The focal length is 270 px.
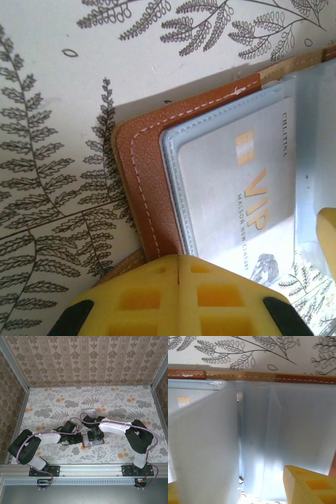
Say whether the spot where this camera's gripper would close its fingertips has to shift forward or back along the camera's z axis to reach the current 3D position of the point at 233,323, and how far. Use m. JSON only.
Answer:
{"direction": "back", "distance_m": 0.035}

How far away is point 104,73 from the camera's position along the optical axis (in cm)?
6.7

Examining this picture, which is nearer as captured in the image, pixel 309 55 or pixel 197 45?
pixel 197 45

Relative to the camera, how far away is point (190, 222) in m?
0.088

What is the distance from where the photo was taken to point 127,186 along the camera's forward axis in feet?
0.247

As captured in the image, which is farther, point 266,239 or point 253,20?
point 266,239

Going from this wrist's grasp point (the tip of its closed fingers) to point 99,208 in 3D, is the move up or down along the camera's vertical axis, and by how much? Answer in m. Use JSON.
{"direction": "up", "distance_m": 0.023}

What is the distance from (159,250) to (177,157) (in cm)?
3.1

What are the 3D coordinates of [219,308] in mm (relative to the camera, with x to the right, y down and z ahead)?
(11, 31, 60)

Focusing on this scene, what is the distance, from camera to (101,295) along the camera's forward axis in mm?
66

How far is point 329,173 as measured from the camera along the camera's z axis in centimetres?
11.3

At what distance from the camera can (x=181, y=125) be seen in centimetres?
7.7

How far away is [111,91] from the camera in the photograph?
0.229 ft

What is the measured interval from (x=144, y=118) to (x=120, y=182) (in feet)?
0.065

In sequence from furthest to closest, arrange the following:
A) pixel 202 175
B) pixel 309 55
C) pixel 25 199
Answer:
pixel 309 55, pixel 202 175, pixel 25 199

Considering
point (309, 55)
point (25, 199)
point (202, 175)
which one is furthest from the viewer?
point (309, 55)

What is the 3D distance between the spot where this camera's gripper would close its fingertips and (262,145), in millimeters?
53

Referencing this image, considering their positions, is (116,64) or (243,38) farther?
(243,38)

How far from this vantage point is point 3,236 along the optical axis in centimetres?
6.3

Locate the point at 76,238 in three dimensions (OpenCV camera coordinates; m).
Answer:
(-0.025, 0.019, 0.074)

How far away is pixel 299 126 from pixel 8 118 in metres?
0.101

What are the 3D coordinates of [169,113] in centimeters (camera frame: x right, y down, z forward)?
(0.1, -1.5, 7.6)

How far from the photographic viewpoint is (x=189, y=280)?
2.83 inches

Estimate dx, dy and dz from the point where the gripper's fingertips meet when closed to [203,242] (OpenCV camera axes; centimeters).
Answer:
(0.9, -0.9, 0.1)

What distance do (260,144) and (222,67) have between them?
0.030 metres

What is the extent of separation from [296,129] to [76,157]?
8.6cm

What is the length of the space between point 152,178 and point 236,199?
3.6cm
